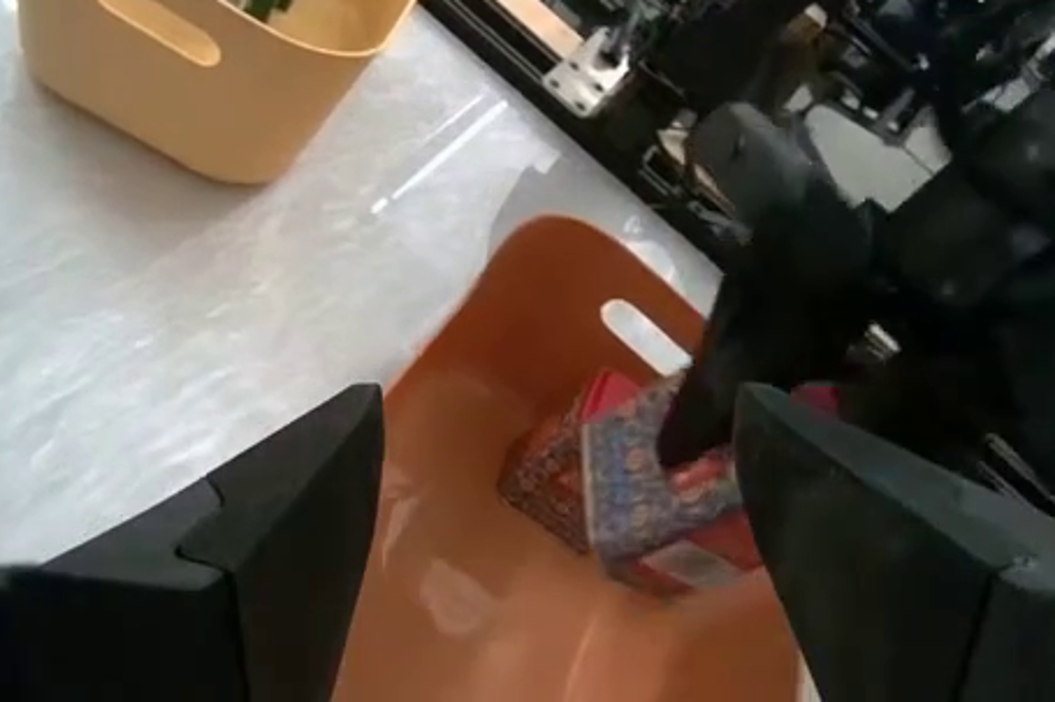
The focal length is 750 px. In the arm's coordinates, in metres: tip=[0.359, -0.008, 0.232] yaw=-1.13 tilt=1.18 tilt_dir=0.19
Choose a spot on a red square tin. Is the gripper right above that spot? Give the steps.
Red square tin: at (622, 485)
Where the gripper would land: below the picture
Offset right in the picture ≈ 0.098 m
Offset up in the picture ≈ 0.068 m
Picture right, in the arm's axes = (cos(yaw), sin(yaw)) = (cos(-1.13), sin(-1.13)) = (0.427, -0.904)
Picture up, in the arm's axes = (-sin(yaw), cos(yaw)) = (0.904, 0.427)
Move = offset right × picture right + offset up × picture up = 0.098 × (0.427, -0.904) + 0.068 × (0.904, 0.427) = (0.103, -0.060) m
New position = tip + move = (0.359, -0.008) + (0.103, -0.060) = (0.462, -0.068) m
Distance to move = √(0.103² + (-0.060)²) = 0.119 m
Lined up (within 0.02 m)? 0.119 ≥ 0.02, so no
